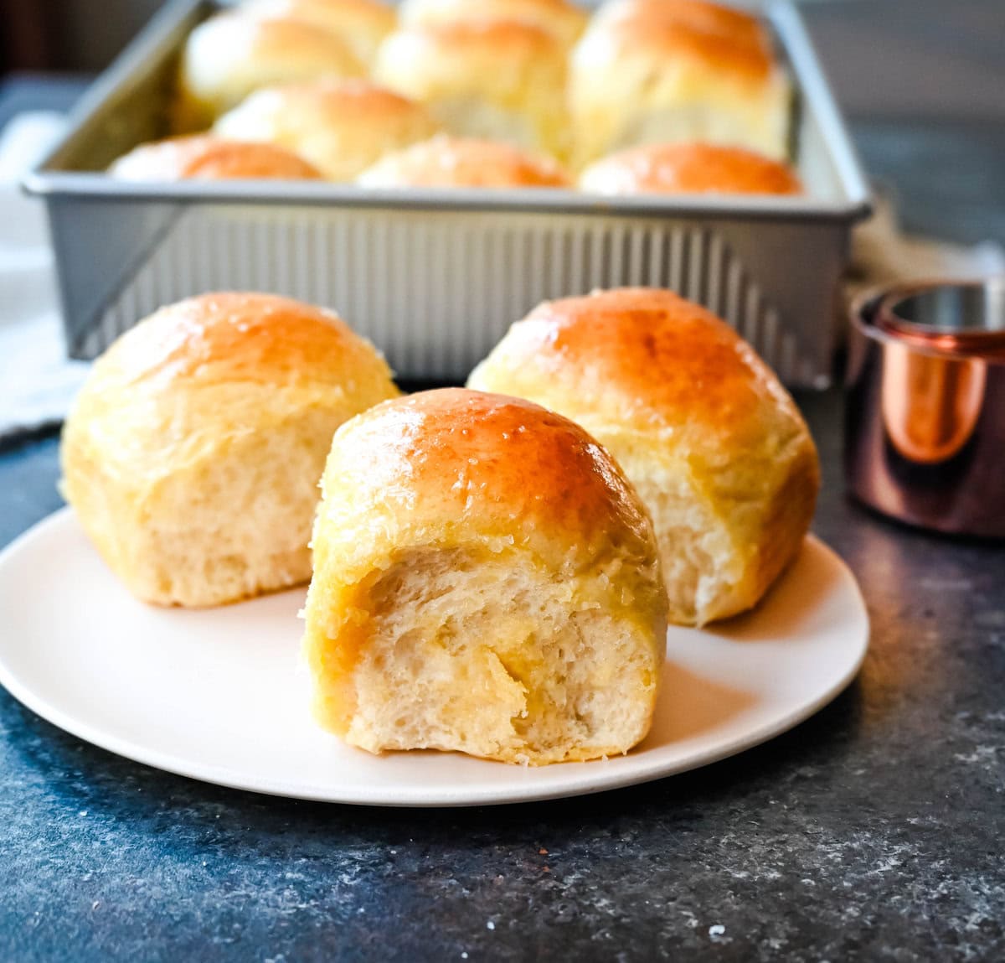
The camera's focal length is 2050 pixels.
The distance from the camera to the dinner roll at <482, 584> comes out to 35.7 cm.
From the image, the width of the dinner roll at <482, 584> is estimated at 6.7 cm.
